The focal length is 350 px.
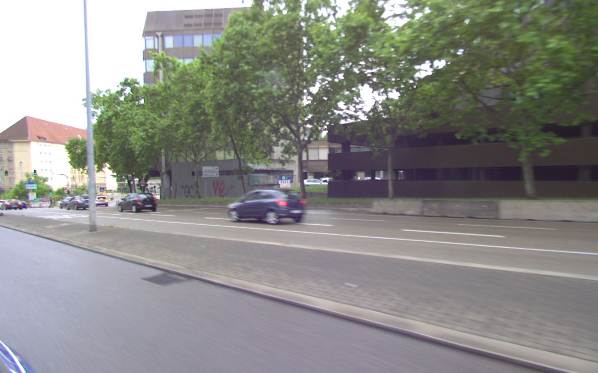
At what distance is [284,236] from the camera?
34.3ft

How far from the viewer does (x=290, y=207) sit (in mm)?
13770

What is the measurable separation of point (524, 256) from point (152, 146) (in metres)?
37.3

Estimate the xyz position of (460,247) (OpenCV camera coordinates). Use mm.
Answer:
(3532, 1307, 7729)

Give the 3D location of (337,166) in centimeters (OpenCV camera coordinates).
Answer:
(364, -179, 3311)

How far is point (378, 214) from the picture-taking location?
785 inches

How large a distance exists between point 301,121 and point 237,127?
7.20m

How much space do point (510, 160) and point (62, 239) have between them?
2525 cm

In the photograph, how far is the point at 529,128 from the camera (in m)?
16.8

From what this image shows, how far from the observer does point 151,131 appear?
32971mm

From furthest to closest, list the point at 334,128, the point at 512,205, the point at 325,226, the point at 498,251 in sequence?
the point at 334,128 → the point at 512,205 → the point at 325,226 → the point at 498,251

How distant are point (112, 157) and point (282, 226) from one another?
3640 centimetres

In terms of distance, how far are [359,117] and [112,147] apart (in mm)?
32049

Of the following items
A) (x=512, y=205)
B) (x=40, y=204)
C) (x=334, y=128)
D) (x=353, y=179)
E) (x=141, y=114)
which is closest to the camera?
(x=512, y=205)

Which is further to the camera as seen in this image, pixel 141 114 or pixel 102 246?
pixel 141 114

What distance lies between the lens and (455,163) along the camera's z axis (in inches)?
1026

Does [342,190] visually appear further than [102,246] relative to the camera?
Yes

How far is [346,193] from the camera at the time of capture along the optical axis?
32.4 meters

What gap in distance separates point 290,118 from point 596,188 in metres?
23.5

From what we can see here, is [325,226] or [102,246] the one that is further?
[325,226]

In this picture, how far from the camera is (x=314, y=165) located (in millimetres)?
54390

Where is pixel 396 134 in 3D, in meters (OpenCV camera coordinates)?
(6.64, -3.45, 24.09)

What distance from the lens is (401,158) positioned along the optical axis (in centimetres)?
2892
